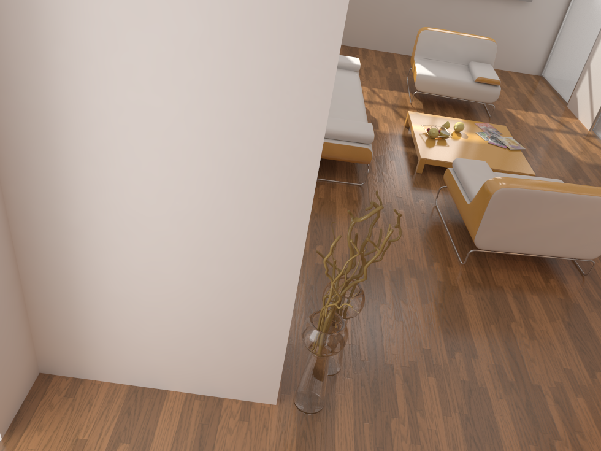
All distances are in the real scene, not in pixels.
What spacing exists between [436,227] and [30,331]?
9.12ft

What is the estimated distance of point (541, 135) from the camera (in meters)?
5.79

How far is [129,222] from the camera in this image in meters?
2.02

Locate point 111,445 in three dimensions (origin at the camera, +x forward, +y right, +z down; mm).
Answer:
(2304, -799, 933)

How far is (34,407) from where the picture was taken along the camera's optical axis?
240cm

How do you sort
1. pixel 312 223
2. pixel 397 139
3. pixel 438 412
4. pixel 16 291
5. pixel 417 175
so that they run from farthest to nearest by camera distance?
pixel 397 139 → pixel 417 175 → pixel 312 223 → pixel 438 412 → pixel 16 291

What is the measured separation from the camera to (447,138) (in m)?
5.02

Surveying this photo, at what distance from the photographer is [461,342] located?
310cm

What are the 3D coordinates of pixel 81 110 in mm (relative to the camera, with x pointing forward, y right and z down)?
(1774, -718, -375)

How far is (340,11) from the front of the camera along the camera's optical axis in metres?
1.56

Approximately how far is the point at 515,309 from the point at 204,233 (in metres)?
2.24

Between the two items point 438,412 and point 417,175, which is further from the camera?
point 417,175

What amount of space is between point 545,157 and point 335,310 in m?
3.92

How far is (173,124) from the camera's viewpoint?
1.78 m

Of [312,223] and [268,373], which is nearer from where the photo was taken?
[268,373]

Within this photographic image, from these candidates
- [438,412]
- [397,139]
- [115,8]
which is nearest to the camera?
[115,8]

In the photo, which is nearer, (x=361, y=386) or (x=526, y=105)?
(x=361, y=386)

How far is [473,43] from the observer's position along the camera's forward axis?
618 centimetres

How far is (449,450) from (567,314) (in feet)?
4.70

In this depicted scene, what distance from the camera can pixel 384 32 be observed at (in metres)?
7.36

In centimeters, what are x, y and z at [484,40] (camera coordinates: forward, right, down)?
(617, 208, -210)

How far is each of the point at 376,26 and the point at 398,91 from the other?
151 cm

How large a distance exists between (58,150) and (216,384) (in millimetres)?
1274
